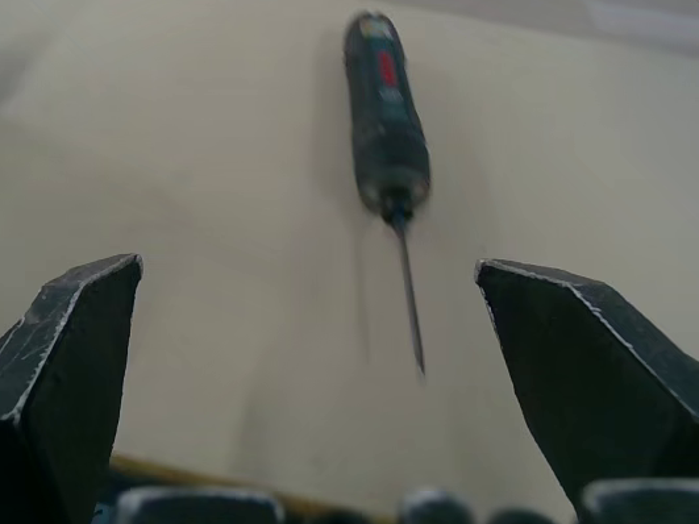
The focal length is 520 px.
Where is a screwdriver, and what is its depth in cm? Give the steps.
Position in the image: (386, 125)
Opposite edges: (360, 195), (431, 187)
Span in pixels = √((431 − 360)² + (195 − 187)²) = 71 px
Real span ≈ 3.5 cm
Distance from the camera = focal length × real span / span in pixels = 520 × 3.5 / 71 = 25.6 cm
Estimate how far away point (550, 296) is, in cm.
8.0
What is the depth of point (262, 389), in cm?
19.7
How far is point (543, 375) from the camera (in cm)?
8.1
